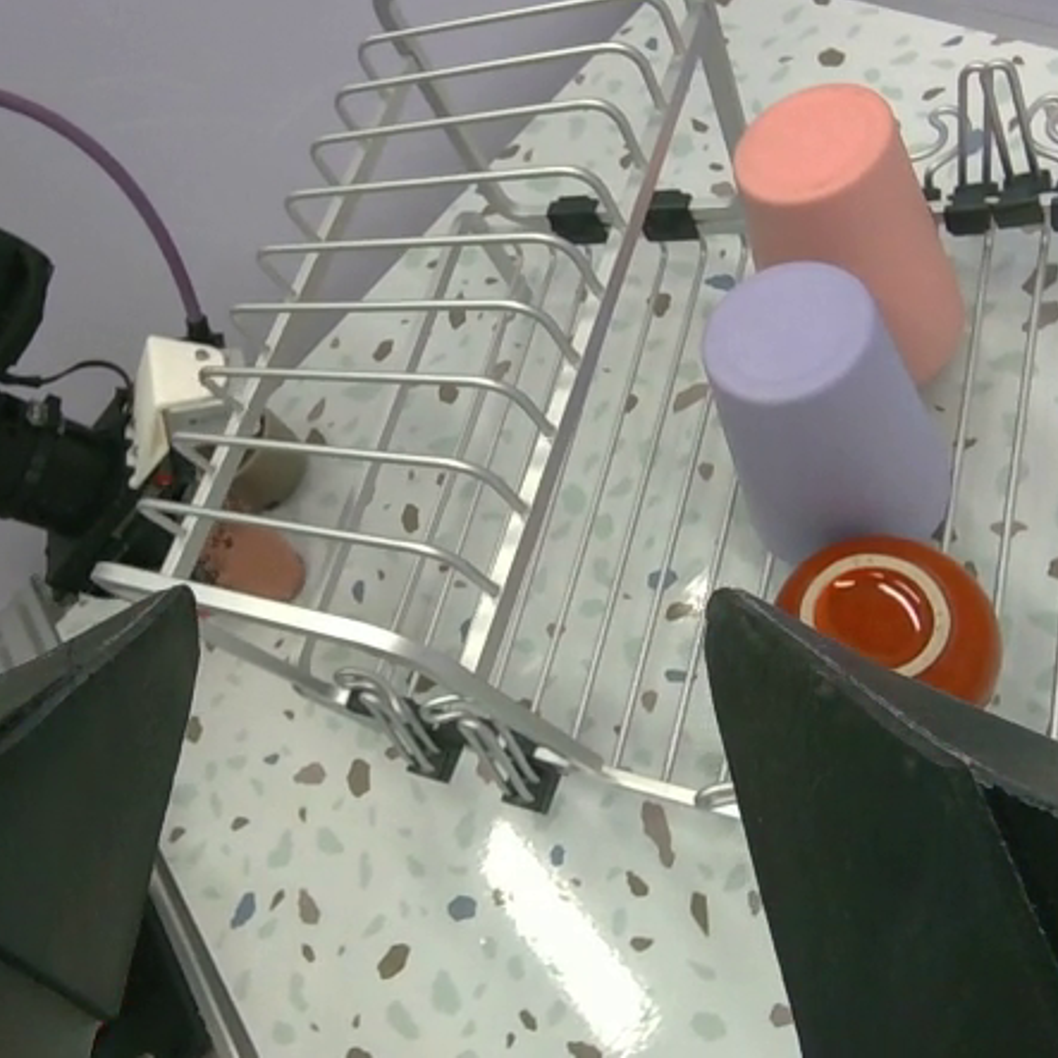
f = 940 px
Test: the lavender tumbler @ 839,450 width greater than 3 centimeters?
yes
How much is the distance from the dish rack @ 517,519 to the lavender tumbler @ 839,450?
12.4 centimeters
